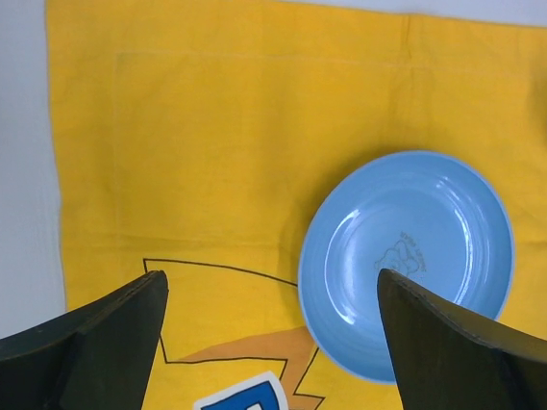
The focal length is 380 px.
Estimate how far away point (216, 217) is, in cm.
29.9
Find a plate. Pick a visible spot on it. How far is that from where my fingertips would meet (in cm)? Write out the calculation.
Where the fingertips would meet: at (270, 280), depth ≈ 14.9 cm
Plate: at (415, 214), depth ≈ 32.9 cm
Ahead = object depth − fingertip depth = 32.9 − 14.9 = 18.0 cm
Right of the fingertips ≈ 12.9 cm
Down from the fingertips ≈ -3.4 cm
Total distance = √(ahead² + right² + down²) = √(18.0² + 12.9² + (-3.4)²) = 22.4 cm
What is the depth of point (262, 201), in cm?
30.5
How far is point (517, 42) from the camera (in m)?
0.327
